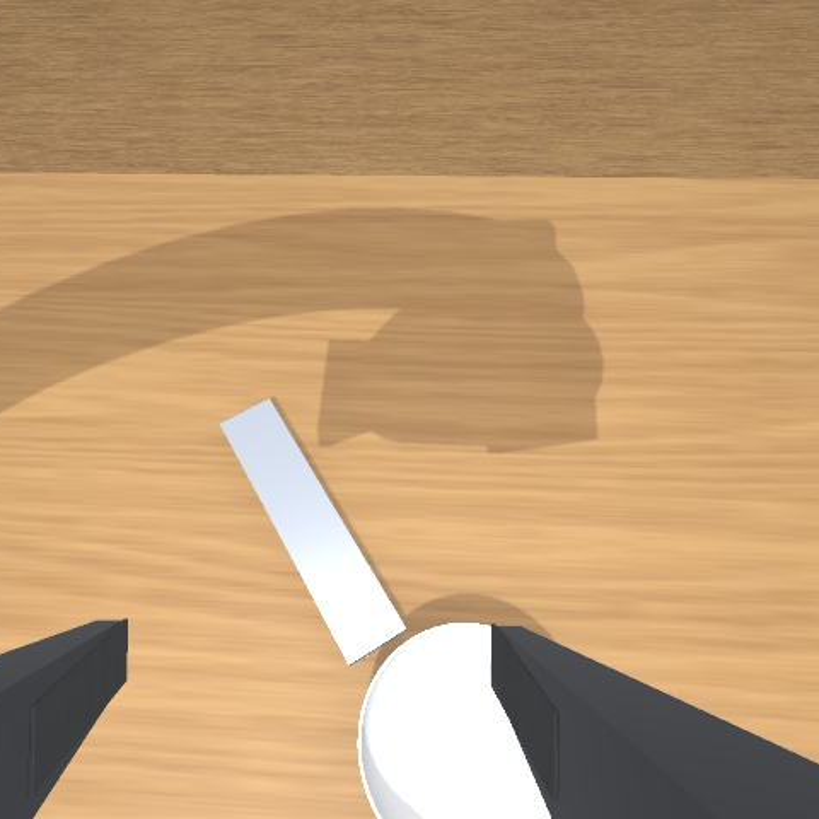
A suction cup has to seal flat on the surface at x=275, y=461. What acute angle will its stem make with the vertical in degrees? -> 0
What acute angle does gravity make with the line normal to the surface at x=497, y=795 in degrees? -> 0
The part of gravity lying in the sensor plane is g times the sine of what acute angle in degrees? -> 28
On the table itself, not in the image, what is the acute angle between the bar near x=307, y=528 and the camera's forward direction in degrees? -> 36
